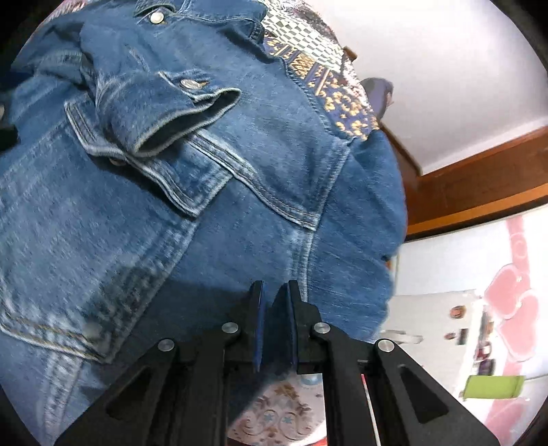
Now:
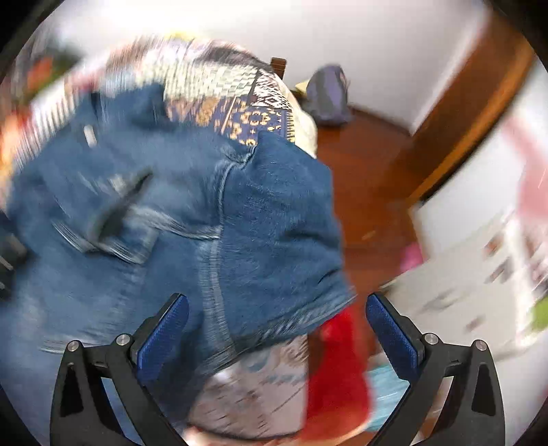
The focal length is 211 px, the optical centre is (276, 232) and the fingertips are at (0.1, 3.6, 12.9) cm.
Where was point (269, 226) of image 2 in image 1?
[375, 241]
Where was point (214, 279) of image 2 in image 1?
[302, 282]
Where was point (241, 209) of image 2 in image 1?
[352, 208]
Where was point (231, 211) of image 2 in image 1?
[338, 203]
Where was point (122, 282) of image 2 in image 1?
[160, 237]
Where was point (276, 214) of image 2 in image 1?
[381, 231]
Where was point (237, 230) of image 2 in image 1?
[341, 230]
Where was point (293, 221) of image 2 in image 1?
[394, 245]
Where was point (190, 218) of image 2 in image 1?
[280, 186]
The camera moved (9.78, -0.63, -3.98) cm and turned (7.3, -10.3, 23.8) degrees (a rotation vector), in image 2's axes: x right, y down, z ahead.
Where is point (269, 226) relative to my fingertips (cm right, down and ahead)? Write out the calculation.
In image 1: (375, 241)
Lens distortion: small
Corrected for the turn = (375, 241) rotated by (-7.3, 10.3, -23.8) degrees = (425, 216)
Shift in x = 425 - 269 = 156 px
Pixels from centre = 425 - 276 = 149 px
Depth = (focal length × move right - pixels from centre × move ahead) / shift = (211 × 9.78 - 149 × (-3.98)) / 156 = (2063.58 - (-593.02)) / 156 = 2656.6 / 156 = 17.0 cm
Right of the camera = (x - centre x) × depth / focal length = (269 - 276) × 17.0 / 211 = -0.6 cm
Down from the camera = (y - centre y) × depth / focal length = (226 - 232) × 17.0 / 211 = -0.5 cm
Offset = (right, down, depth) - fingertips = (-0.6, -0.5, 17.0) - (0.1, 3.6, 12.9) = (-0.7, -4.1, 4.1) cm
Between the fingers? no
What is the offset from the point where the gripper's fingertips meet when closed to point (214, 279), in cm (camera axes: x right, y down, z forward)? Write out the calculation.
In image 1: (302, 282)
Lens distortion: small
Corrected for the turn = (302, 282) rotated by (-7.3, 10.3, -23.8) degrees = (368, 289)
Shift in x = 368 - 214 = 154 px
Pixels from centre = 368 - 276 = 92 px
Depth = (focal length × move right - pixels from centre × move ahead) / shift = (211 × 9.78 - 92 × (-3.98)) / 154 = (2063.58 - (-366.16)) / 154 = 2429.74 / 154 = 15.8 cm
Right of the camera ≈ -4.9 cm
Down from the camera ≈ 3.7 cm
Offset = (right, down, depth) - fingertips = (-4.9, 3.7, 15.8) - (0.1, 3.6, 12.9) = (-5.0, 0.1, 2.9) cm
Between the fingers? no
